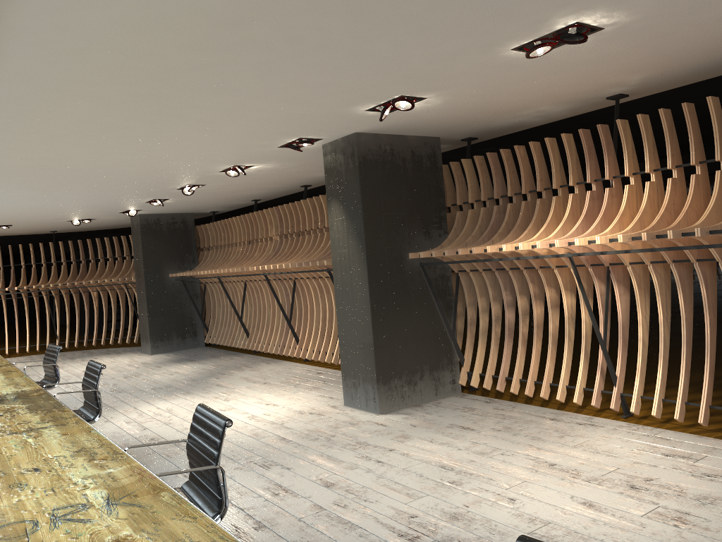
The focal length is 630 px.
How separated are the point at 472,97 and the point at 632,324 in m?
7.38

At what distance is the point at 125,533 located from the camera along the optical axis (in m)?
1.94

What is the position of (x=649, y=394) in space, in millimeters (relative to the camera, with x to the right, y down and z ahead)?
(2803, 1306, 6070)

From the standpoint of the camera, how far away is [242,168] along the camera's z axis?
25.1 ft

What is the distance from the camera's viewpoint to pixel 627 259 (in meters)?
5.14

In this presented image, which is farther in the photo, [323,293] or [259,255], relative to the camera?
[259,255]

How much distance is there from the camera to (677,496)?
3653mm

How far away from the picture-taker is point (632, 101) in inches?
251

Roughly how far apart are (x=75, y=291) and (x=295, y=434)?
10.5 m

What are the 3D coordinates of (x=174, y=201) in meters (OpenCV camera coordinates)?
(-3.18, -1.00, 10.66)

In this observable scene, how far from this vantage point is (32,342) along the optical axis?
17347 mm

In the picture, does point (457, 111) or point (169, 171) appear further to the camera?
point (169, 171)

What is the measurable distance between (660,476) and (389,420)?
2.52 meters

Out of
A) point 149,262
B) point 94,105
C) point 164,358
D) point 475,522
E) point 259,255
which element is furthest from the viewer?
point 149,262

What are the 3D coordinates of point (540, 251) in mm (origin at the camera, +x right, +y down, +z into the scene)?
(1617, -78, 5635)

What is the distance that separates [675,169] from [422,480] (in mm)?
3113

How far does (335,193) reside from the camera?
21.3 feet

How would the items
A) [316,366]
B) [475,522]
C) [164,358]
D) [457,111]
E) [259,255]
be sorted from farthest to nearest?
[164,358]
[259,255]
[316,366]
[457,111]
[475,522]

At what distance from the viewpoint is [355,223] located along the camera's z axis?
624 cm

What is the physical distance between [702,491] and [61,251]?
45.7ft

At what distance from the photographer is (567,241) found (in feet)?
16.4

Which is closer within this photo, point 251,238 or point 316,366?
point 316,366

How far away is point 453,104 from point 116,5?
10.2ft
